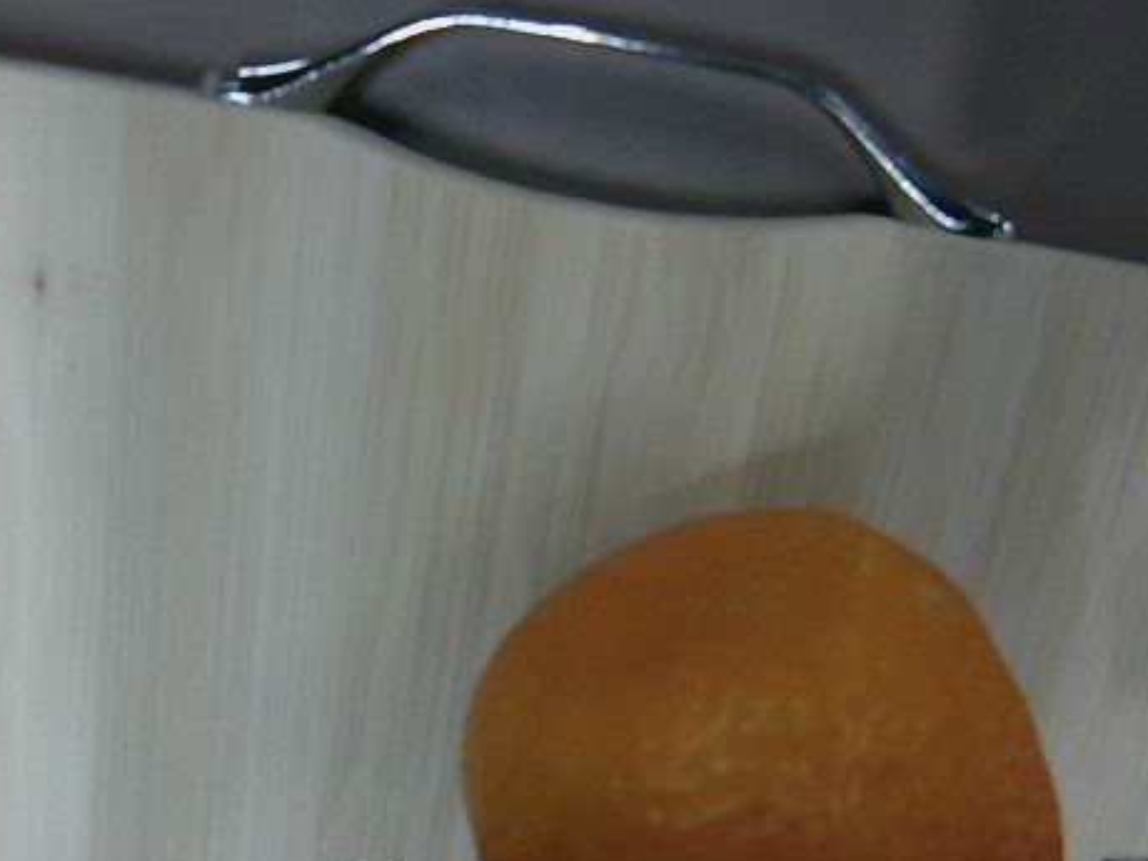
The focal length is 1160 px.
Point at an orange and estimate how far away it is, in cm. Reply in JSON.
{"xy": [767, 792], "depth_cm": 11.5}
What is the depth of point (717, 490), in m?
0.176
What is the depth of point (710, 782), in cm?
11.6
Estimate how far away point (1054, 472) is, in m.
0.174
